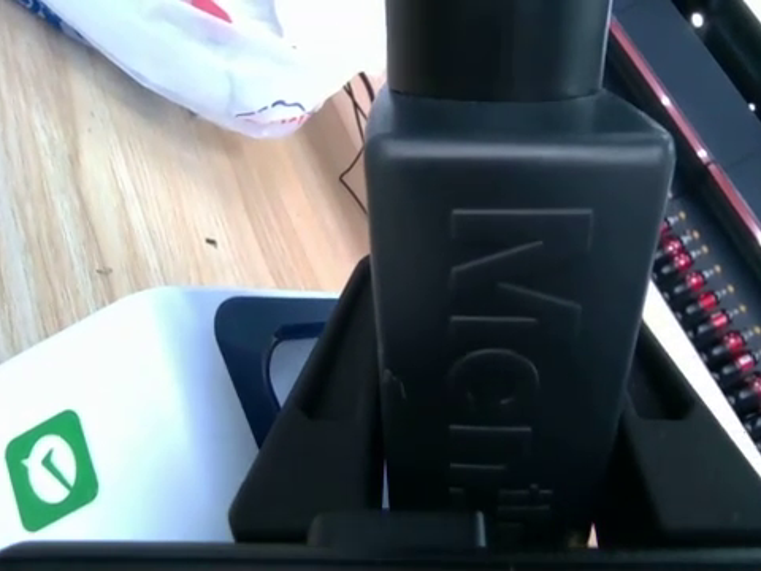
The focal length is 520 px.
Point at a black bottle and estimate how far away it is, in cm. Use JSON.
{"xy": [520, 164], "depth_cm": 5.3}
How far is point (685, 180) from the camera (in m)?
2.164
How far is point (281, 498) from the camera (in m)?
0.066
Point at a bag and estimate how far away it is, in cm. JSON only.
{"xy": [248, 61], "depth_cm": 23.2}
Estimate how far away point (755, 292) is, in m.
1.992
